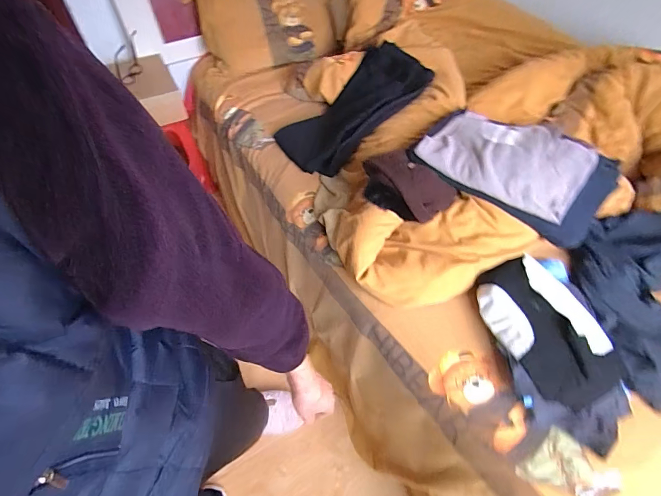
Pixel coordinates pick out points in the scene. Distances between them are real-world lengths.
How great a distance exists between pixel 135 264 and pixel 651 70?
57.68 inches

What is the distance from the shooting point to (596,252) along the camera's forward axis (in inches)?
34.93

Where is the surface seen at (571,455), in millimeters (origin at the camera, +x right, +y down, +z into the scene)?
(445, 384, 687)

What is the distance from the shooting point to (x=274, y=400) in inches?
45.84

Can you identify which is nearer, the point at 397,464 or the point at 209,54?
the point at 397,464

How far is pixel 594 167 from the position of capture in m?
0.904

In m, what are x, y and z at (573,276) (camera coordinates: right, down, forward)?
(0.586, 0.068, 0.895)

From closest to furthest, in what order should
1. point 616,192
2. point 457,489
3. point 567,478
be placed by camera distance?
point 567,478 < point 457,489 < point 616,192

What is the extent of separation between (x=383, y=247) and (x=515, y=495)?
0.559 metres

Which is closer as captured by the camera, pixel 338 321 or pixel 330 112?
pixel 338 321

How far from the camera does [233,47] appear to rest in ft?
4.663

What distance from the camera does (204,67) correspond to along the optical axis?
1446mm

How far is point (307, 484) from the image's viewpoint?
109.0 cm

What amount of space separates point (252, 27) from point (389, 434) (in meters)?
1.423

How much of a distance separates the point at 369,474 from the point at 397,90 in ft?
3.853

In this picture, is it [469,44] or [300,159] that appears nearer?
[300,159]

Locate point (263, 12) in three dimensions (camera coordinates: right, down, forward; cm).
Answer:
(-25.7, -90.0, 143.4)

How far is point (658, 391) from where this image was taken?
72.9cm

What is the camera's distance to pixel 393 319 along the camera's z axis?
34.62 inches

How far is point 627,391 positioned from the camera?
0.733 metres

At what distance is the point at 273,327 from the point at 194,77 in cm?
139.0

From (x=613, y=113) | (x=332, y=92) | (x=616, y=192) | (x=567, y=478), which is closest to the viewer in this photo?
(x=567, y=478)

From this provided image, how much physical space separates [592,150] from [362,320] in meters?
0.720
